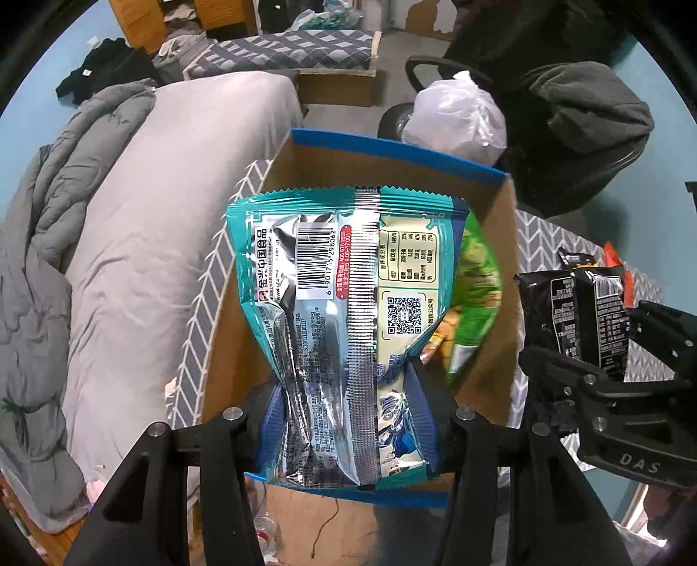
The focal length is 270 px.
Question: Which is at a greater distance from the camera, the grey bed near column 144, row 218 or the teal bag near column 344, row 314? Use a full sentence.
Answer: Of the two, the grey bed near column 144, row 218 and the teal bag near column 344, row 314, the farther is the grey bed.

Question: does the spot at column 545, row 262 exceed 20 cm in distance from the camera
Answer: Yes

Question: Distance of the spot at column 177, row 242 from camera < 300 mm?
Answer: No

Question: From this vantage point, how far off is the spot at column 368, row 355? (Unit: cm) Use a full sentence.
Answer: The spot at column 368, row 355 lies at roughly 9.9 cm from the camera.

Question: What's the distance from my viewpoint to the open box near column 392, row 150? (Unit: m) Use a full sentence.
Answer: From the viewpoint of this photo, the open box near column 392, row 150 is 0.227 m away.

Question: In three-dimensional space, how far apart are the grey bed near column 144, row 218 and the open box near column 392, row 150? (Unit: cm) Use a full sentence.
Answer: The direct distance between the grey bed near column 144, row 218 and the open box near column 392, row 150 works out to 74.9 cm.

